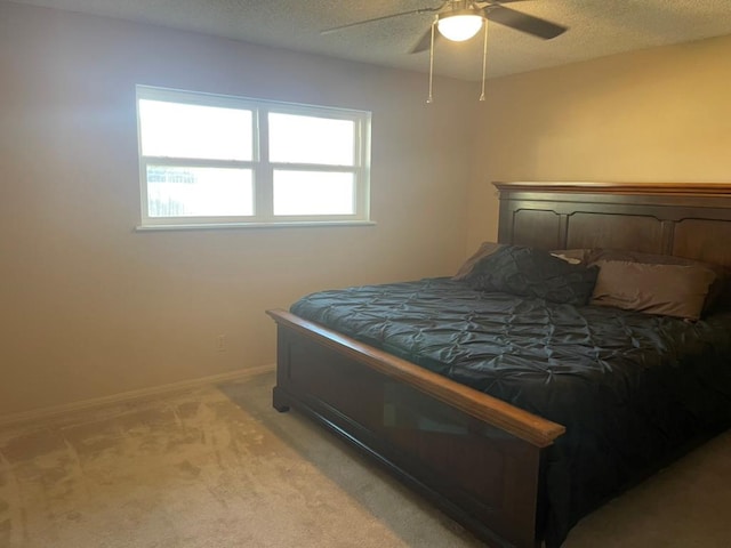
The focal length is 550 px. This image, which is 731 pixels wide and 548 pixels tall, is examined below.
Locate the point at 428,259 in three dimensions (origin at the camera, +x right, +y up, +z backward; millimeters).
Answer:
(555, 125, -4828)

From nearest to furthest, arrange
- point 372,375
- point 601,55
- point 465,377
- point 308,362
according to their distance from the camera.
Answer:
point 465,377 → point 372,375 → point 308,362 → point 601,55

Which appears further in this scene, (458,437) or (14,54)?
(14,54)

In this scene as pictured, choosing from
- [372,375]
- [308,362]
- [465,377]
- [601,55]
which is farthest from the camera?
[601,55]

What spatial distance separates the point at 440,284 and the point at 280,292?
1.16 metres

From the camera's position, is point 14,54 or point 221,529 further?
point 14,54

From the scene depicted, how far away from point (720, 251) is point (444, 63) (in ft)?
7.42

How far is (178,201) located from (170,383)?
119cm

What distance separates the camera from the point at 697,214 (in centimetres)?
338

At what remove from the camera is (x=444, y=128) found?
471 centimetres

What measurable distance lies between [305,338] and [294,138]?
5.56 feet

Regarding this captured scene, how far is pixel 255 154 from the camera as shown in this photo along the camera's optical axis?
3867 millimetres

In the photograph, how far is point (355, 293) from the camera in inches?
133

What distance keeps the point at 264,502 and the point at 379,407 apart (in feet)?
2.13

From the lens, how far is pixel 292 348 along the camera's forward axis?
10.4 ft

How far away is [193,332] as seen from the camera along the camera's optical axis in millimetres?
3684

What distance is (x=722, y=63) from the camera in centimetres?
335

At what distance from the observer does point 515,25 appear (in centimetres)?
248

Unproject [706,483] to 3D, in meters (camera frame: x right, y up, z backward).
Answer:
(1.58, -0.97, -2.56)

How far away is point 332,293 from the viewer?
3369mm

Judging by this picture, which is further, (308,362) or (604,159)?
(604,159)

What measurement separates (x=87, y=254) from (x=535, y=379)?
102 inches

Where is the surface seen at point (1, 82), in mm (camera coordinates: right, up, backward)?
(-1903, 1001, -2887)
